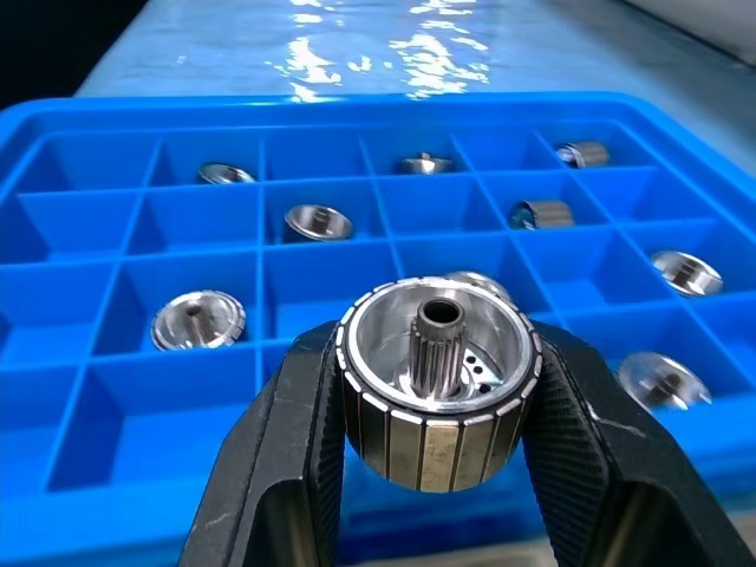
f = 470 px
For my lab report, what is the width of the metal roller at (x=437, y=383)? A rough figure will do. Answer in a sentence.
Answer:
That'd be about 3 centimeters.
